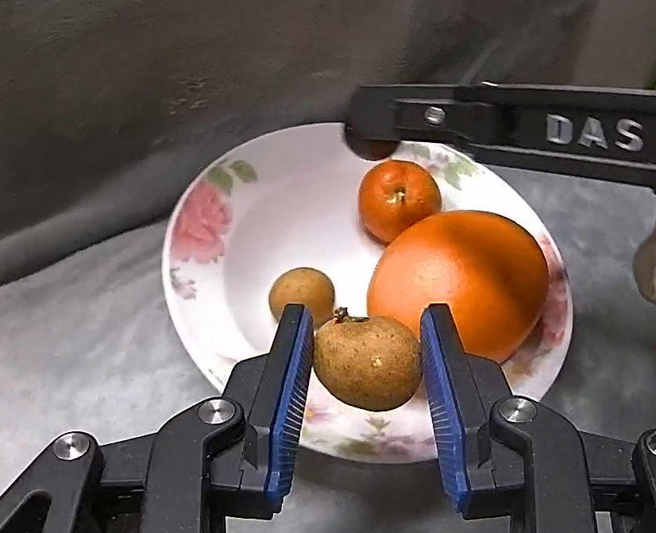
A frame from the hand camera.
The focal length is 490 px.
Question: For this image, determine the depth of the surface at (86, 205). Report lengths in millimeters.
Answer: 220 mm.

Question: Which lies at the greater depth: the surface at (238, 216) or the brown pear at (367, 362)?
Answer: The surface at (238, 216).

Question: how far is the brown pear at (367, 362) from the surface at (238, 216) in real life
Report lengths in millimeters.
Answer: 125 mm.

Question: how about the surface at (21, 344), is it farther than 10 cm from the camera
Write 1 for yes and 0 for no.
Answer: 1

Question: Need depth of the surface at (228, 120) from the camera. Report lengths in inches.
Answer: 9.3 in.

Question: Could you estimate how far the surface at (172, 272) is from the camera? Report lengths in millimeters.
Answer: 185 mm.

